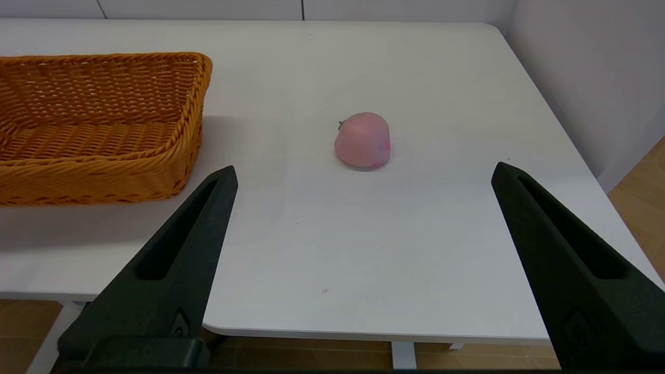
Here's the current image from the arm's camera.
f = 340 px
Question: Camera distance of the basket at (x=104, y=172) in centimeters? Tell me briefly.
Answer: Approximately 28.0 cm.

Question: From the camera, how far is the point at (x=540, y=131) in centimeters? Answer in a sentence.
Answer: The point at (x=540, y=131) sits about 39.7 cm away.

Question: Which of these is closer to the viewer: the point at (x=491, y=267) or the point at (x=37, y=35)? Answer in a sentence.
Answer: That would be the point at (x=491, y=267).

Question: Range to the point at (x=489, y=322) in centimeters? Tell me briefly.
Answer: Somewhere near 24.9 cm.

Question: What is the depth separation between the point at (x=636, y=29) and the point at (x=351, y=53), the farther of the two in centimeters? Tell me briefly.
Answer: 18.8 cm.

